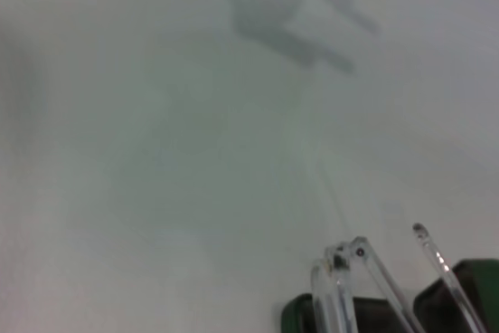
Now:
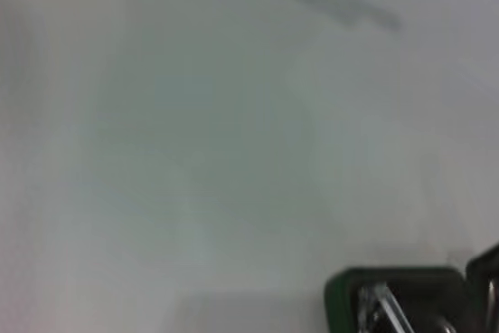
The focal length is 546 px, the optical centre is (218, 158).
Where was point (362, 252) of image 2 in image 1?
[319, 282]
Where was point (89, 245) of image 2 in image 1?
[66, 255]
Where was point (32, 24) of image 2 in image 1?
[36, 58]
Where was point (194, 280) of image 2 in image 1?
[160, 294]
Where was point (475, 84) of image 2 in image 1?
[440, 139]
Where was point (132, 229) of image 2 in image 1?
[108, 244]
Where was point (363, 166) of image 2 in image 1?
[328, 204]
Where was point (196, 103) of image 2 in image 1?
[178, 137]
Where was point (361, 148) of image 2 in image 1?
[326, 188]
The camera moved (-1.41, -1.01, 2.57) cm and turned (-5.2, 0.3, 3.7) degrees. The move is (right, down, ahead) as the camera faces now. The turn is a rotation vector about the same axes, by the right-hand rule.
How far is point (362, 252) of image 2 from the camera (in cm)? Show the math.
Match in image 1: (319, 282)
Lens distortion: small
Corrected for the turn = (319, 282) rotated by (5.2, -0.3, -3.7) degrees = (321, 224)
Shift in x = 321 - 362 = -41 px
Pixels from centre = 321 - 218 = 103 px
Depth = (focal length × move right - pixels from centre × move ahead) / shift = (546 × (-1.41) - 103 × 2.57) / (-41) = (-769.86 - 264.71) / (-41) = -1034.57 / (-41) = 25.2 cm
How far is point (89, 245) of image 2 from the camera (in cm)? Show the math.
Match in image 1: (66, 255)
Lens distortion: small
Corrected for the turn = (66, 255) rotated by (5.2, -0.3, -3.7) degrees = (70, 214)
Shift in y = 214 - 245 = -31 px
Pixels from centre = 214 - 158 = 56 px
Depth = (focal length × move down - pixels from centre × move ahead) / shift = (546 × (-1.01) - 56 × 2.57) / (-31) = (-551.46 - 143.92) / (-31) = -695.38 / (-31) = 22.4 cm
